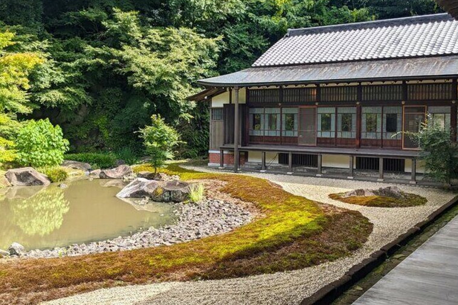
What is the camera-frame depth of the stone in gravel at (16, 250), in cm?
723.0
